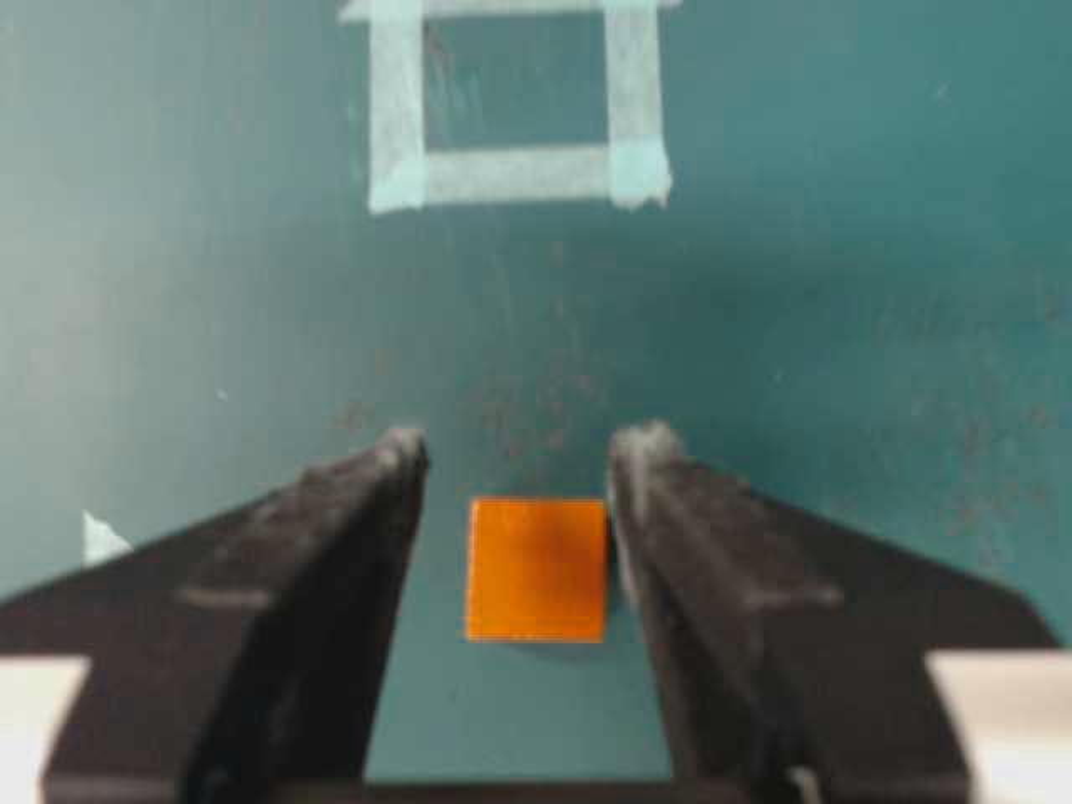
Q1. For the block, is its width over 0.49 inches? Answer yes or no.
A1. yes

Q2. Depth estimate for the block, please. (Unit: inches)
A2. The photo places the block at a depth of 7.6 inches.

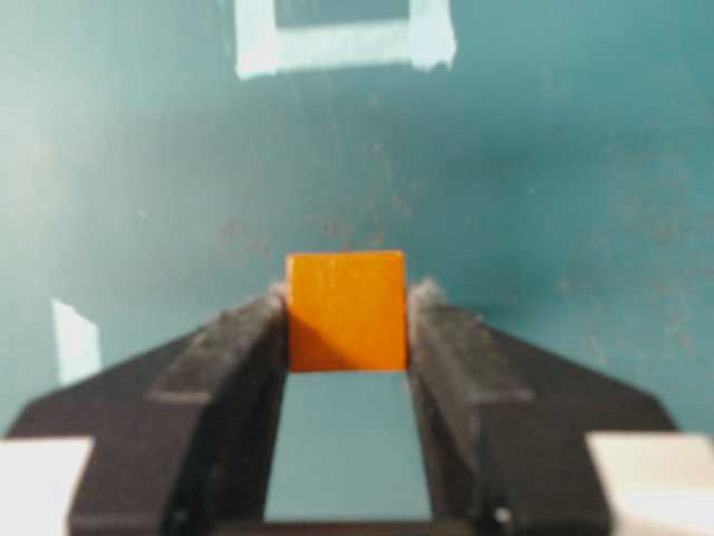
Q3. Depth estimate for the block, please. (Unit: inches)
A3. The photo places the block at a depth of 5.7 inches.

